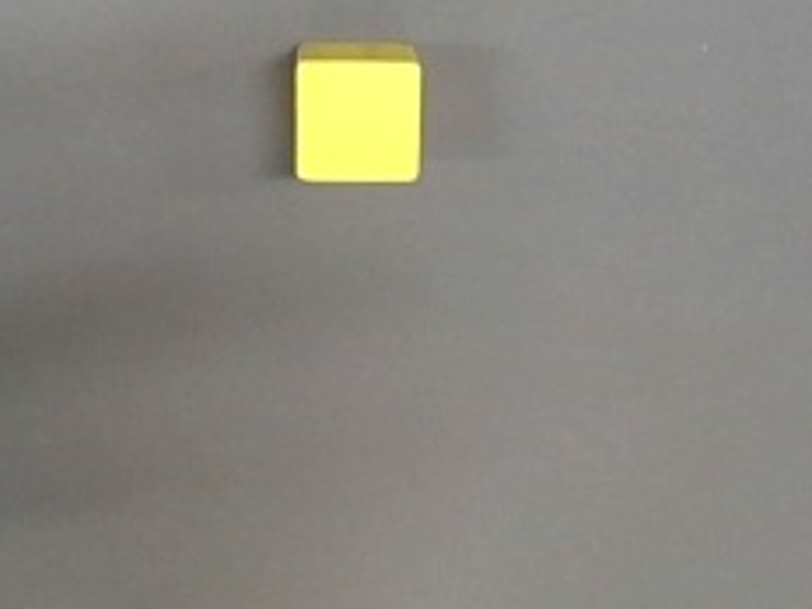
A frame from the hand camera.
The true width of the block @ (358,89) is 5 cm.
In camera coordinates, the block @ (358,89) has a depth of 54 cm.
